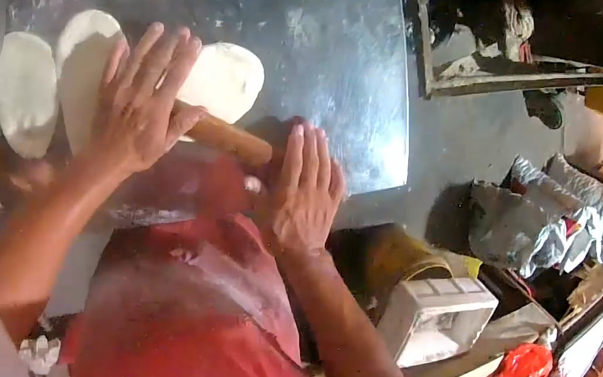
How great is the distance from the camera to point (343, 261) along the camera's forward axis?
1470mm

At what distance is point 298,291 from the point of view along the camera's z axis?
0.47 meters

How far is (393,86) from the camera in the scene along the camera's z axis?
1.547 feet

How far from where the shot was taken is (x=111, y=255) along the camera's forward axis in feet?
2.00

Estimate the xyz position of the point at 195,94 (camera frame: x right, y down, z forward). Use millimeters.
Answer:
(-119, -108, 391)

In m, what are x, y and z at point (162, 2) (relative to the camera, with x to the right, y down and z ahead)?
(-0.153, -0.217, 0.356)

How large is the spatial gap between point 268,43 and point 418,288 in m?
0.95

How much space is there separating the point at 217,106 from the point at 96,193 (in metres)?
0.17

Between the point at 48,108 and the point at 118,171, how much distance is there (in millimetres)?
127

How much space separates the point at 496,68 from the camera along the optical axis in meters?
0.75

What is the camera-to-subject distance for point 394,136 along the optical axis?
49.6 cm

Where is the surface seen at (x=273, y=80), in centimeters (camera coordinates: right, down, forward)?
(-3.2, -13.3, 42.9)

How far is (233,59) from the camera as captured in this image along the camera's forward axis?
0.39 m

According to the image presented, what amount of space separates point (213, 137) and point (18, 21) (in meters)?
0.30

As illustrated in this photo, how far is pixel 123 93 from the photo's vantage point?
32.9 centimetres

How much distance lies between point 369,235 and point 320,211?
1.04 m

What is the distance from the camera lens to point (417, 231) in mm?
1528

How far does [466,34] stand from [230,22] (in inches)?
44.35
